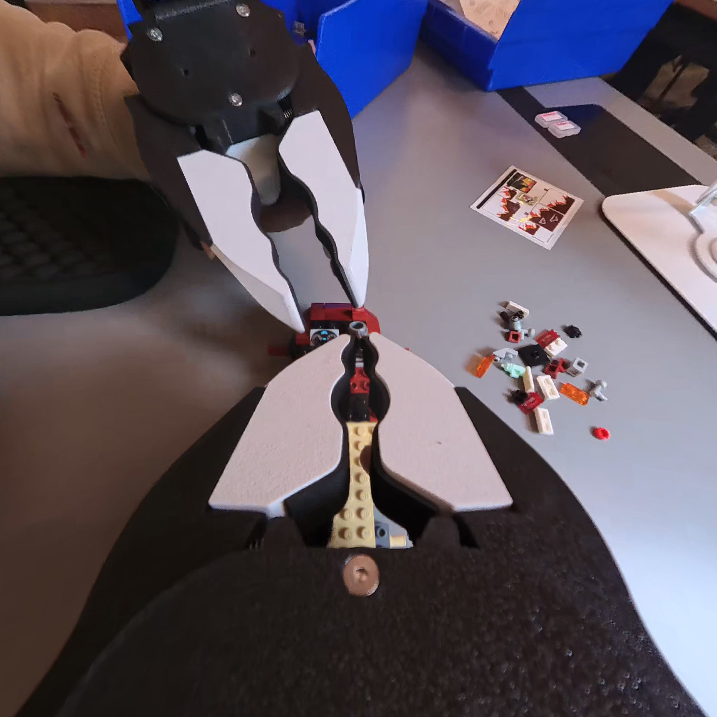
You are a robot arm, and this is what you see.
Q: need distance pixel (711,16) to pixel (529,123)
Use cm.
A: 143.3 centimetres
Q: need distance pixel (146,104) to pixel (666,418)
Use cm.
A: 34.5 centimetres
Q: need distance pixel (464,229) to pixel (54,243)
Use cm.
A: 31.8 centimetres
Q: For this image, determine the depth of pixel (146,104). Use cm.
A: 13.9 centimetres
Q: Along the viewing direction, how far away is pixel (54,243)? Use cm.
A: 21.7 centimetres
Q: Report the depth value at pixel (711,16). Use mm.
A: 1021 millimetres
